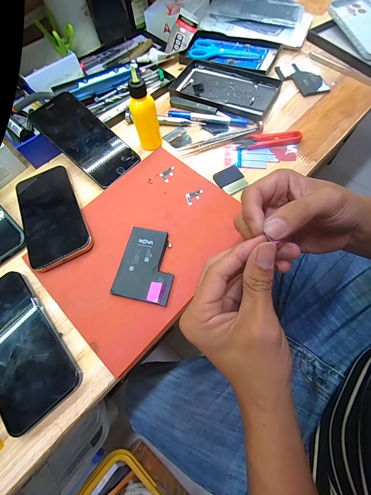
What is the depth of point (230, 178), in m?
0.32
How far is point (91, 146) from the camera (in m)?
0.33
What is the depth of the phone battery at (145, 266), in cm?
27.0
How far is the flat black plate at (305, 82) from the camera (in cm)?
39.6
